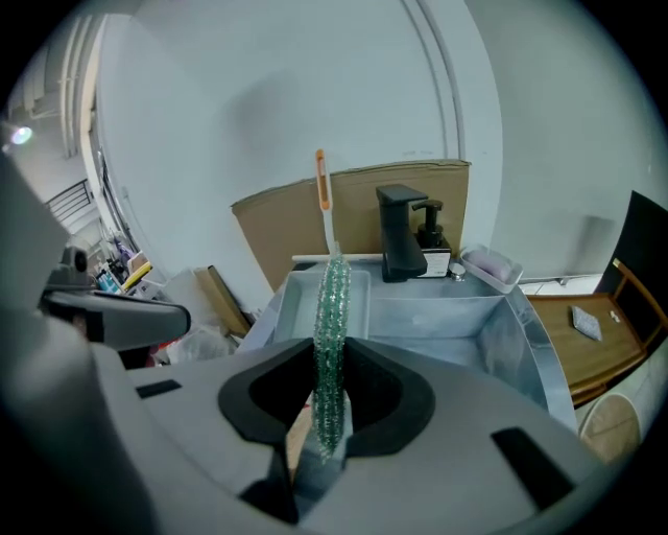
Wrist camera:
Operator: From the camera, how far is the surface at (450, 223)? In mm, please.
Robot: The camera is 283 millimeters from the surface at (450, 223).
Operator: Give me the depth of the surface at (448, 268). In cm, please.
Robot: The surface at (448, 268) sits about 25.3 centimeters away.
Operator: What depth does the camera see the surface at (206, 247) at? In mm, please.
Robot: Roughly 606 millimeters from the viewpoint.
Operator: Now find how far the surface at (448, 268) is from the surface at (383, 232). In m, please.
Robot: Around 0.149 meters, point to point.
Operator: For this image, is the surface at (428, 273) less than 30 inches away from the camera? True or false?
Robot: True
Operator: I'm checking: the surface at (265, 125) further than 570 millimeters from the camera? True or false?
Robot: False
